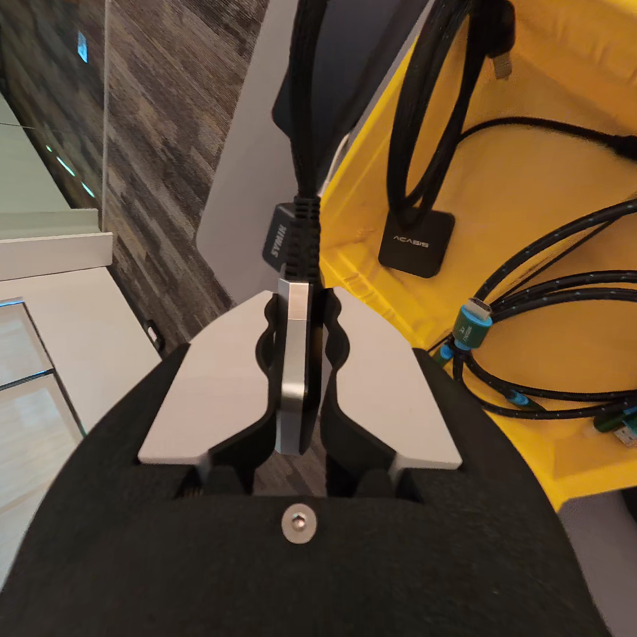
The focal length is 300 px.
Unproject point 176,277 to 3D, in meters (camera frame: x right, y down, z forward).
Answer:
(-1.065, -0.304, 2.152)

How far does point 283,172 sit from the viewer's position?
380 millimetres

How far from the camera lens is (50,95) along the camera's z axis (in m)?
2.719

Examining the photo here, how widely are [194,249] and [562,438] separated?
1.985 m

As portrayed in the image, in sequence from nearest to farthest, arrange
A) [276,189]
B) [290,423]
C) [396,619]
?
[396,619] < [290,423] < [276,189]

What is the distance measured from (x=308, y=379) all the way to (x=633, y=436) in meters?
0.254

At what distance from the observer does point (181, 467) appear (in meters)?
0.060

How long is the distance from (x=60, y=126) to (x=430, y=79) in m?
4.146

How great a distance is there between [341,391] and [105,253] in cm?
347.9

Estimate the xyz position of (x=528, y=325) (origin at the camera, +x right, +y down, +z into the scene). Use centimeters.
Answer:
(17.8, 0.6, 26.8)

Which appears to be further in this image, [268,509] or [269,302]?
[269,302]

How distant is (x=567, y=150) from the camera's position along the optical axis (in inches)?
8.75

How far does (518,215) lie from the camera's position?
249 mm

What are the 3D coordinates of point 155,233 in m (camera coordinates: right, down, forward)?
(-1.234, -0.633, 2.169)

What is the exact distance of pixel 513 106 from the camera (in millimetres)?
231

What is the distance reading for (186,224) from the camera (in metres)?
1.868

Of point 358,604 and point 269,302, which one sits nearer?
point 358,604

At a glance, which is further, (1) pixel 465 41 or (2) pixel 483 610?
(1) pixel 465 41

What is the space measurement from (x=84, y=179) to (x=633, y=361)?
3.854 metres

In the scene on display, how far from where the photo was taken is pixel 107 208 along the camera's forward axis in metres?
2.615

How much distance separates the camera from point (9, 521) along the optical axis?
1.679 meters

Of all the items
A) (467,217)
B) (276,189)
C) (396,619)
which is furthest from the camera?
(276,189)

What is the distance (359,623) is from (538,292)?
8.03 inches
